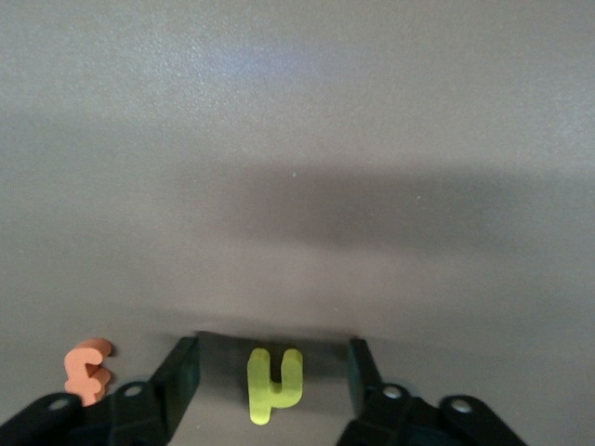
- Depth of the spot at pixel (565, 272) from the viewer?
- 14.1 centimeters
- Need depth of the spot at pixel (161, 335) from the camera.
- 15.8 centimeters
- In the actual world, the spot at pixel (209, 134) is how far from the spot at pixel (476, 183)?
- 10.3 centimeters
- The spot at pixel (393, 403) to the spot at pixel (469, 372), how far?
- 6.6 centimeters
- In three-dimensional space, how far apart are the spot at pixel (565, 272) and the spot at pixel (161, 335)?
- 17.0 centimeters
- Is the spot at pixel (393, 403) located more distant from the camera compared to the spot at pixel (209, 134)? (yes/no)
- no
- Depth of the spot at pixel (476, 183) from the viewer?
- 13.5 centimeters
